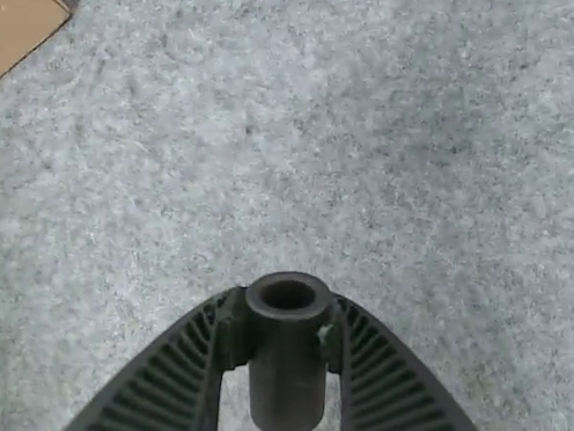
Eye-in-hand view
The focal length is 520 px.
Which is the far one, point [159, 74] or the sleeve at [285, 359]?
point [159, 74]

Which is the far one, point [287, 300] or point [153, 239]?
point [153, 239]

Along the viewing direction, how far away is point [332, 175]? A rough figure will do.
about 27 cm

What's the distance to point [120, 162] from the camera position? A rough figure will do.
about 29 cm

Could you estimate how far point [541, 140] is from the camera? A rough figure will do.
about 26 cm

